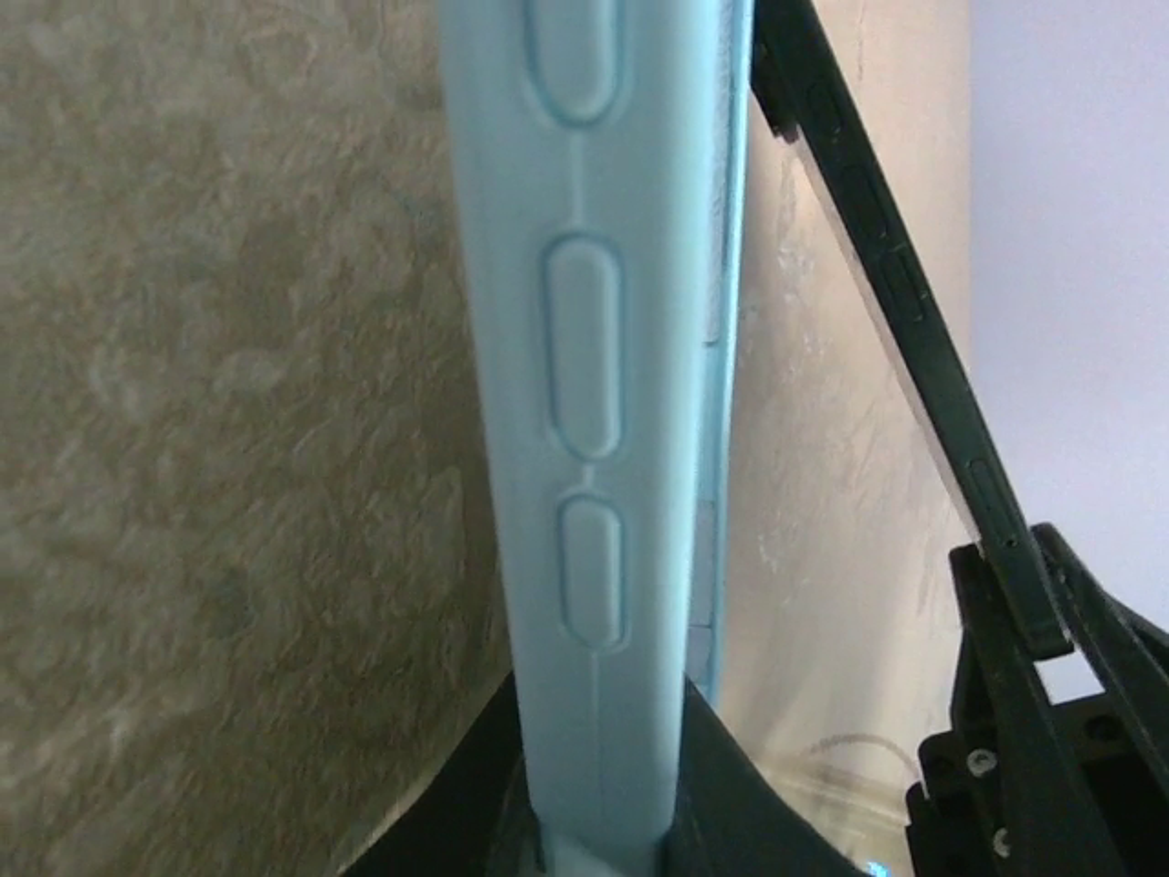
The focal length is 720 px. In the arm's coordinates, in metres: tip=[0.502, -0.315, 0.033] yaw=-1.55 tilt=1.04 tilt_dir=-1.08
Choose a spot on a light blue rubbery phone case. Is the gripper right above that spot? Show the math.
Light blue rubbery phone case: pixel (594, 110)
Going straight down, the gripper lands at: (505, 670)
Offset right in the picture: about -0.046 m (measured in the arm's xy plane; from this camera angle, the point appears right of the landing spot)
Offset up in the picture: about 0.054 m
Picture right, in the arm's axes = (cos(yaw), sin(yaw)) = (cos(-1.55), sin(-1.55)) = (0.021, -1.000)
Picture up, in the arm's axes = (-sin(yaw), cos(yaw)) = (1.000, 0.021)
Move = offset right * picture right + offset up * picture up = -0.046 * (0.021, -1.000) + 0.054 * (1.000, 0.021) = (0.053, 0.047) m
New position = tip + move = (0.502, -0.315) + (0.053, 0.047) = (0.555, -0.268) m
Distance to move = sqrt(0.053^2 + 0.047^2) = 0.071 m
Lined up (within 0.02 m)? 0.071 >= 0.02, so no
